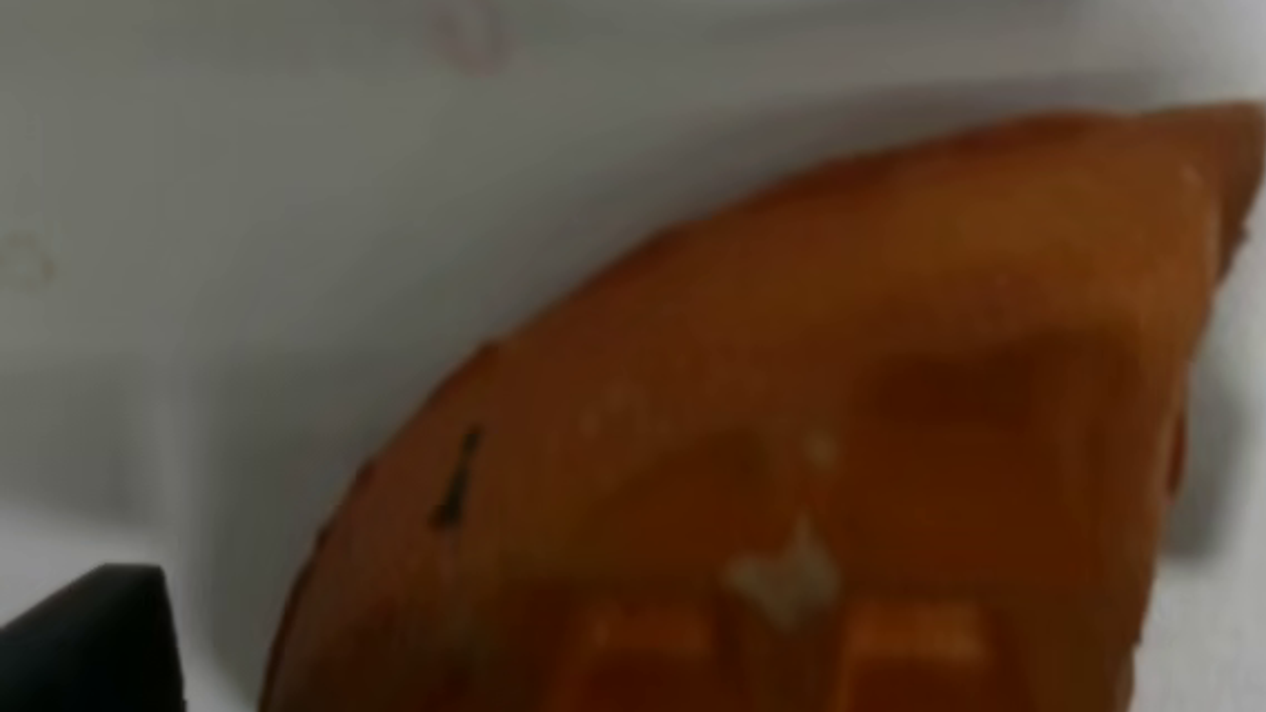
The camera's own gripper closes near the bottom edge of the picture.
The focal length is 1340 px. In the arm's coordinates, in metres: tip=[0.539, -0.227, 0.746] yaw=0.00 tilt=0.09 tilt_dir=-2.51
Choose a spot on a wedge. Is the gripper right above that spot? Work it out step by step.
Wedge: at (802, 530)
Spot straight below the gripper: (758, 679)
Gap right in the picture: about 0.004 m
Gap up in the picture: about 0.024 m
Picture right, in the arm's axes = (cos(yaw), sin(yaw)) = (cos(0.00), sin(0.00)) = (1.000, 0.000)
Picture up, in the arm's axes = (-sin(yaw), cos(yaw)) = (0.000, 1.000)
Move = gap right * picture right + gap up * picture up = 0.004 * (1.000, 0.000) + 0.024 * (0.000, 1.000) = (0.004, 0.024) m
New position = tip + move = (0.539, -0.227) + (0.004, 0.024) = (0.543, -0.203) m
Length of the move = sqrt(0.004^2 + 0.024^2) = 0.024 m
Lined up (within 0.02 m)? 0.024 >= 0.02, so no
